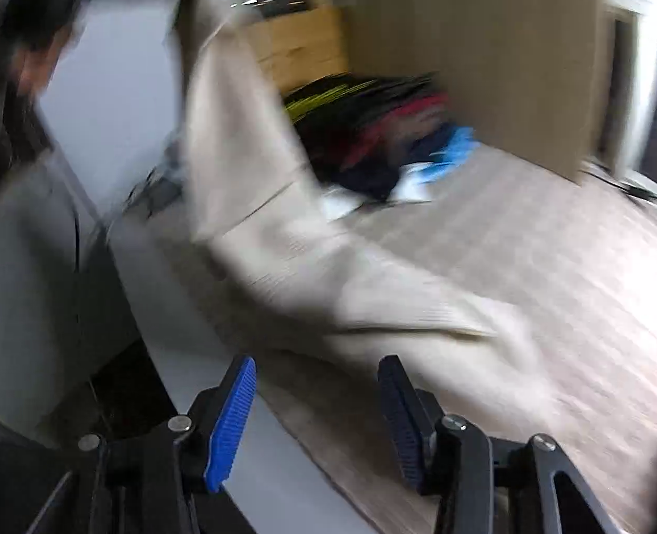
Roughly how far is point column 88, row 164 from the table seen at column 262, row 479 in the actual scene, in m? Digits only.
0.599
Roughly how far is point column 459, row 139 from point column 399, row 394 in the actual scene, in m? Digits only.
0.499
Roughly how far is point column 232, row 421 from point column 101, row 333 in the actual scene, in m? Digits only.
0.740
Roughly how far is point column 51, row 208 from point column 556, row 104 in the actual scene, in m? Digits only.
0.901
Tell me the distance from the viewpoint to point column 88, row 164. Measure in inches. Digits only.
18.2
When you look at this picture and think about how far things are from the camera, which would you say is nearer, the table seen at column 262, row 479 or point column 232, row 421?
point column 232, row 421
